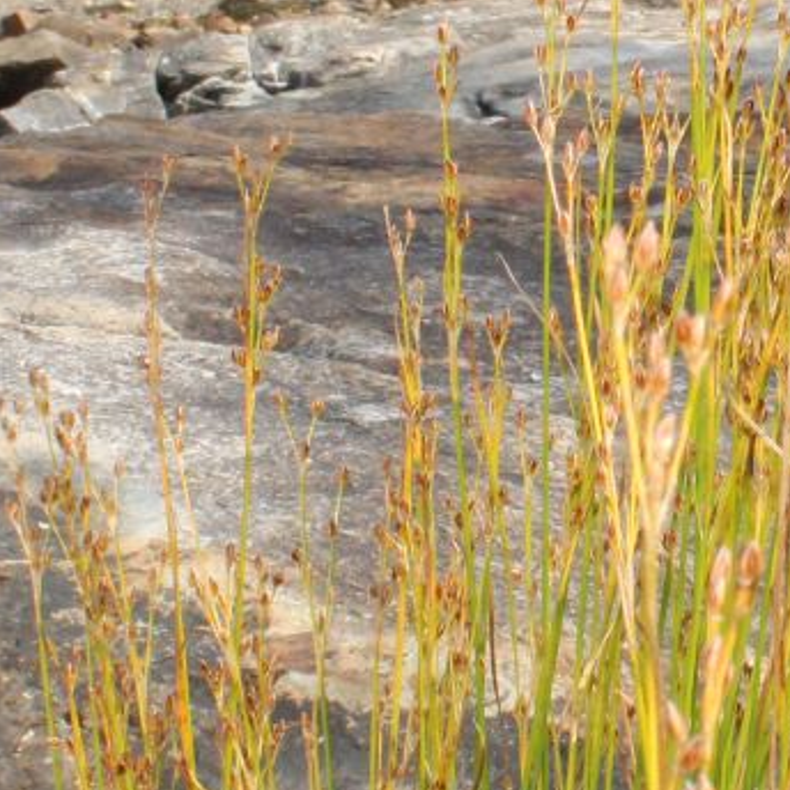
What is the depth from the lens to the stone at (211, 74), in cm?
673.0
